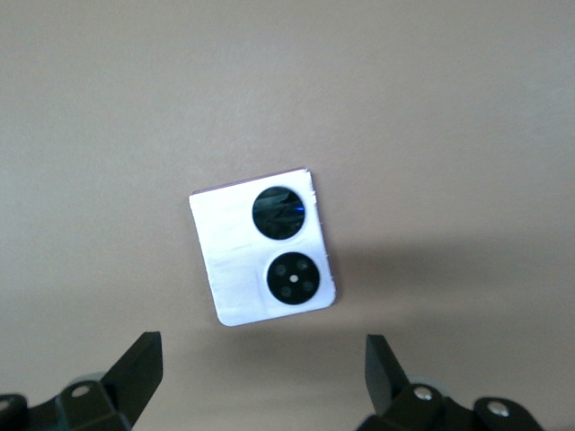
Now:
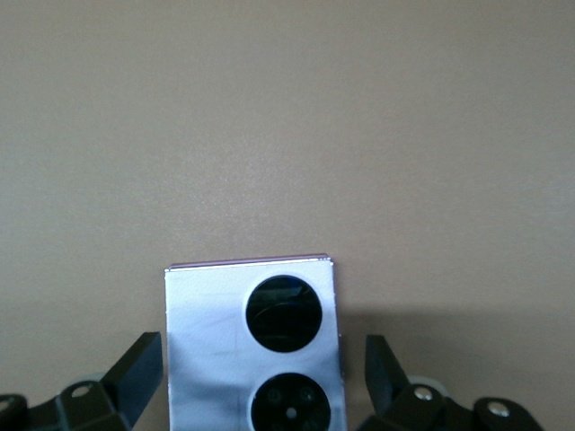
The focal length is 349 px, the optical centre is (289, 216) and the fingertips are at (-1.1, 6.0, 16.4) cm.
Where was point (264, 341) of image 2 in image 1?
[268, 234]
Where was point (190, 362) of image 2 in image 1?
[219, 256]
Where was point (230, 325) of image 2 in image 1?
[242, 227]
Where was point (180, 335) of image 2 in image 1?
[209, 239]
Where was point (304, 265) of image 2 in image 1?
[288, 176]
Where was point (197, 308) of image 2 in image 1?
[217, 219]
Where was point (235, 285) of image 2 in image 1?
[242, 199]
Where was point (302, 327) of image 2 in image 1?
[292, 220]
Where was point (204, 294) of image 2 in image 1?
[220, 208]
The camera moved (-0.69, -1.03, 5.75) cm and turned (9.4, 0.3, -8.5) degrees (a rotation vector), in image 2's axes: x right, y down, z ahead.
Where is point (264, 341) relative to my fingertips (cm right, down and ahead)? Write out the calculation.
Match in image 1: (268, 234)
Lens distortion: small
Corrected for the turn = (268, 234) rotated by (-9.4, -0.3, 8.5) degrees = (259, 289)
Shift in y = 289 - 341 = -52 px
Pixels from centre = 289 - 216 = 73 px
Depth = (focal length · move down - pixels from centre · move ahead) / shift = (349 · (-1.03) - 73 · 5.75) / (-52) = (-359.47 - 419.75) / (-52) = -779.22 / (-52) = 15.0 cm
Right of the camera = (x - centre x) · depth / focal length = (264 - 289) · 15.0 / 349 = -1.1 cm
Down from the camera = (y - centre y) · depth / focal length = (341 - 216) · 15.0 / 349 = 5.4 cm
Offset = (right, down, depth) - fingertips = (-1.1, 5.4, 15.0) - (-1.1, 6.0, 16.4) = (0.0, -0.6, -1.4) cm
Between the fingers? yes
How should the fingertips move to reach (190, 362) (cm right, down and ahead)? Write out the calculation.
Match in image 1: (219, 256)
Lens distortion: small
Corrected for the turn = (219, 256) rotated by (-9.4, -0.3, 8.5) degrees = (205, 304)
Shift in y = 304 - 362 = -58 px
Pixels from centre = 304 - 216 = 88 px
Depth = (focal length · move down - pixels from centre · move ahead) / shift = (349 · (-1.03) - 88 · 5.75) / (-58) = (-359.47 - 506) / (-58) = -865.47 / (-58) = 14.9 cm
Right of the camera = (x - centre x) · depth / focal length = (190 - 289) · 14.9 / 349 = -4.2 cm
Down from the camera = (y - centre y) · depth / focal length = (362 - 216) · 14.9 / 349 = 6.2 cm
Offset = (right, down, depth) - fingertips = (-4.2, 6.2, 14.9) - (-1.1, 6.0, 16.4) = (-3.1, 0.2, -1.5) cm
Between the fingers? maybe
